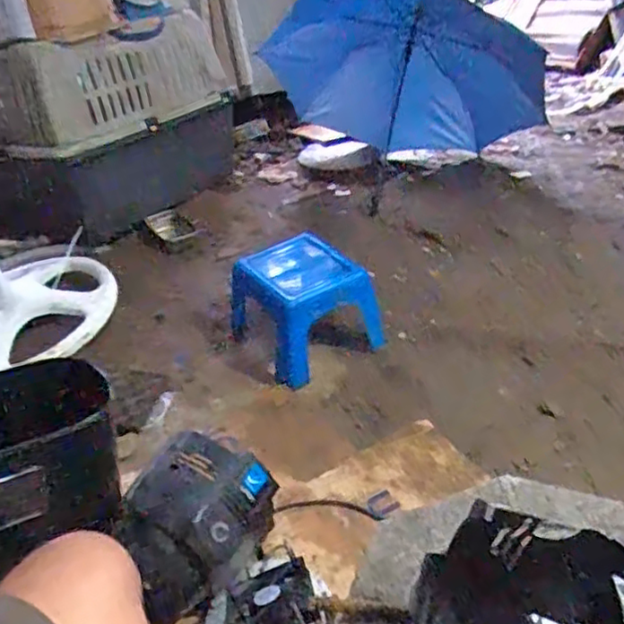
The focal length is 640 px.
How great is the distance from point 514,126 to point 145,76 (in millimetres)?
1354

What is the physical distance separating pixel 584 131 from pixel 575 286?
107.8cm

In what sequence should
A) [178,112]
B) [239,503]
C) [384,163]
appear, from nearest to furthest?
[239,503] → [178,112] → [384,163]

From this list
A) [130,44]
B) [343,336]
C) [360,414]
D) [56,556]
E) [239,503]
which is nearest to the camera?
[56,556]

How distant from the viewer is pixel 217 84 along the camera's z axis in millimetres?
2182

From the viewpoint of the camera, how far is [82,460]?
34.47 inches

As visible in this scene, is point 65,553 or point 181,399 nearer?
point 65,553

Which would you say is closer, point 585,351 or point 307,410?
point 307,410

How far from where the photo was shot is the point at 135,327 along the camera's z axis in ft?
5.070

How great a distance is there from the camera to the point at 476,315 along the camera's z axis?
1.486 metres

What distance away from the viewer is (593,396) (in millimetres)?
1504

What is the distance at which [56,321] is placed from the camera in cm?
149.2

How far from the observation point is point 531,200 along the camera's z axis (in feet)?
6.948

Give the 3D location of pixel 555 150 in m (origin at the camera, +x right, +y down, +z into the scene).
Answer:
(0.915, -0.608, 2.423)

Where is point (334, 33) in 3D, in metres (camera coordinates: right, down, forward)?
(0.081, -0.983, 2.262)

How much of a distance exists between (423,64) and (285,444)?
1600 millimetres

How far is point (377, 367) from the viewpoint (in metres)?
1.490

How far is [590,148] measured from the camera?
241.4 cm

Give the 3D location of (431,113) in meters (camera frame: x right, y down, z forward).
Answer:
(0.448, -0.745, 2.409)

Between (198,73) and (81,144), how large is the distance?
0.501 m

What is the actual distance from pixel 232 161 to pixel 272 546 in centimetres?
153.4

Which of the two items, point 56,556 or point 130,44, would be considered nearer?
point 56,556

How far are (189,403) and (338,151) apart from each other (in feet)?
4.513
